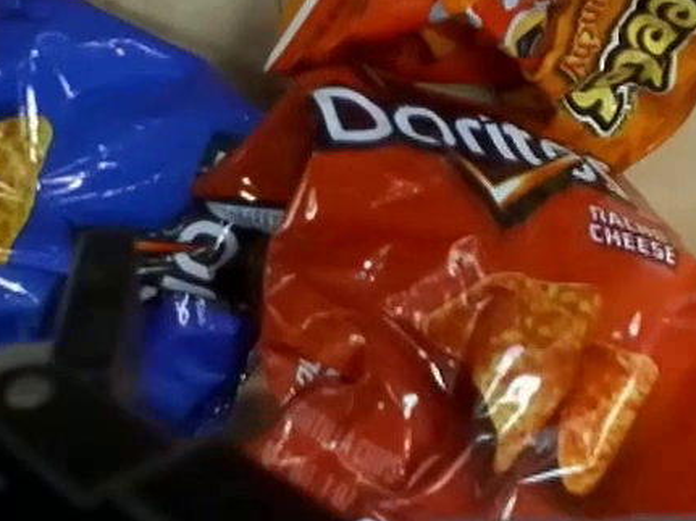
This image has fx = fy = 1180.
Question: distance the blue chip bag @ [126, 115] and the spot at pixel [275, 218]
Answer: It comes to 0.048 meters.

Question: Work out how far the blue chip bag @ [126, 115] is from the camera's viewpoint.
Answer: Estimated at 0.291 meters.

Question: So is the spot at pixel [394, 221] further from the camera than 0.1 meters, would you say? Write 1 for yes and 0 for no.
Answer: 1

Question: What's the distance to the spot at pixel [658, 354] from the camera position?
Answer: Close to 0.261 meters.

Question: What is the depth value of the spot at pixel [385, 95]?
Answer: Roughly 0.275 meters.

